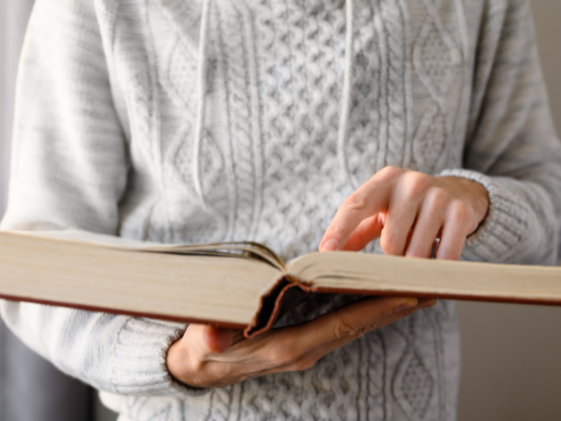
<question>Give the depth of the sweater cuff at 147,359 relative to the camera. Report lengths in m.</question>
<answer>0.420 metres</answer>
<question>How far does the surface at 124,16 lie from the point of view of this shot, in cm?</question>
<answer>52.3 centimetres</answer>
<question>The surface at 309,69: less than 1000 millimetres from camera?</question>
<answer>yes</answer>
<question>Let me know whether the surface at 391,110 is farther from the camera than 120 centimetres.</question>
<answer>no</answer>
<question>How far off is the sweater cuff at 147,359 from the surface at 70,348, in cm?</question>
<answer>8.8 centimetres</answer>
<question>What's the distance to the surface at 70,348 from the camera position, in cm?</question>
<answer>47.0 centimetres</answer>
